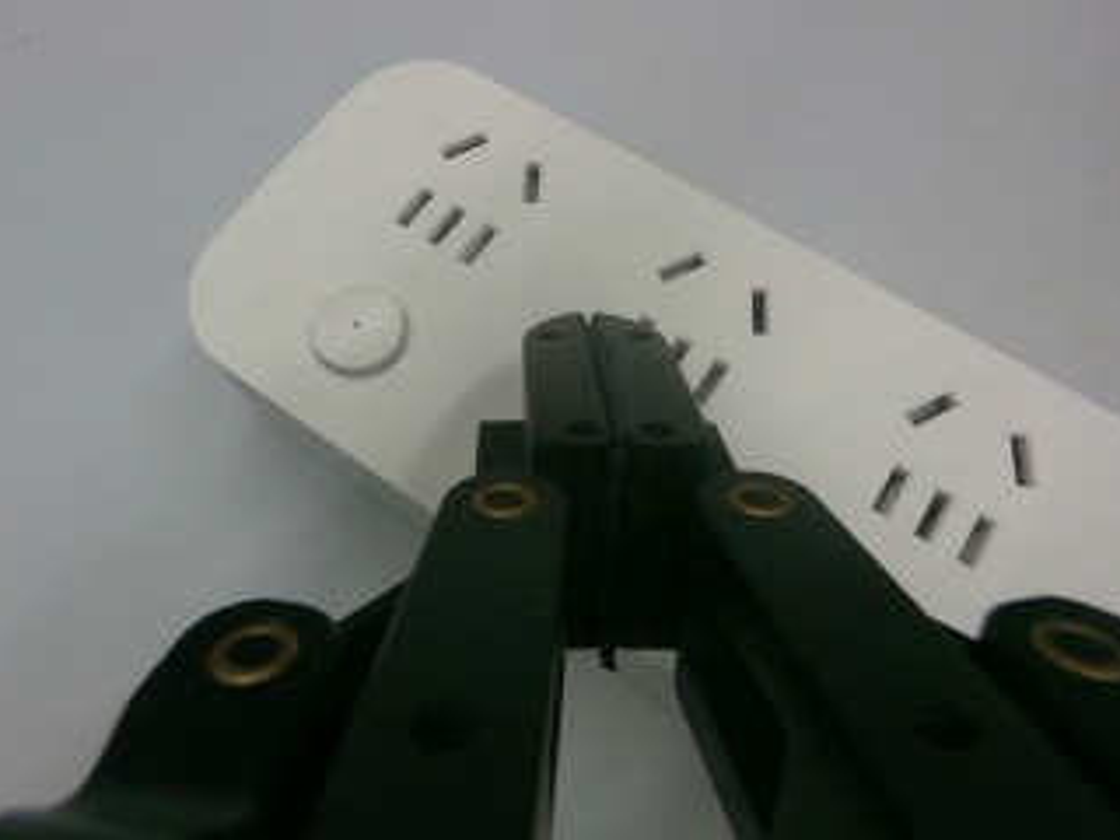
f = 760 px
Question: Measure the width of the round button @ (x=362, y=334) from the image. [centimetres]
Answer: 1.5 cm

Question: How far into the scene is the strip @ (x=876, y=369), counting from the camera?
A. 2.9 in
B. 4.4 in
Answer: B.

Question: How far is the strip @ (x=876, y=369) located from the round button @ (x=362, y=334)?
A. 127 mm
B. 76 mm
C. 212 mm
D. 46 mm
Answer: B.

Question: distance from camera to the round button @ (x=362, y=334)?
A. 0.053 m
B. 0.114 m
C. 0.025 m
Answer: B.

